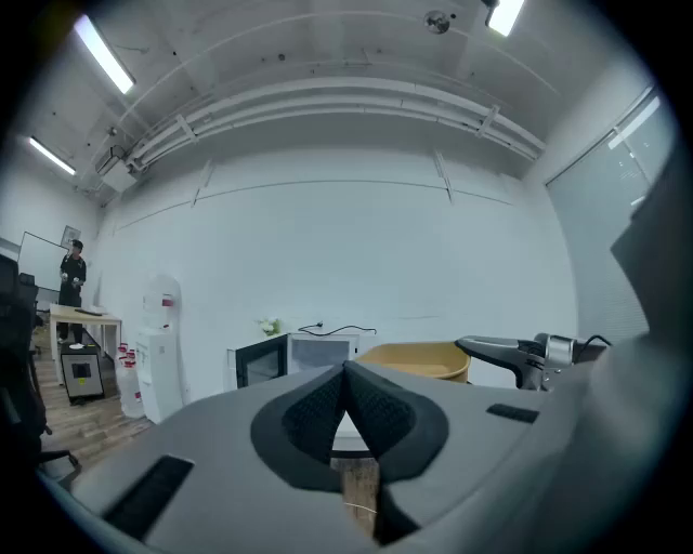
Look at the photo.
From the camera, how far is point (213, 209)?
Looks like 135.5 cm.
Find any container and give the pixel.
(417, 361)
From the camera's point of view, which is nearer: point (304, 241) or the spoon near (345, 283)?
I can't answer that: there isn't a spoon in the photo.
What's the camera's distance to point (452, 315)?
About 111.1 cm.
